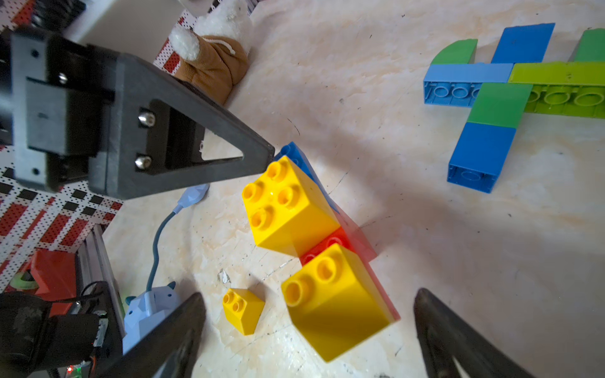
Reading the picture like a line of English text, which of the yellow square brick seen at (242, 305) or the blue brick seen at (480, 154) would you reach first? the yellow square brick
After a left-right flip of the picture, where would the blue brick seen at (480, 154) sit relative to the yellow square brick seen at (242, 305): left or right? left
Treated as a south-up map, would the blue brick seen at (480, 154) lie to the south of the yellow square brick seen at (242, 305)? yes
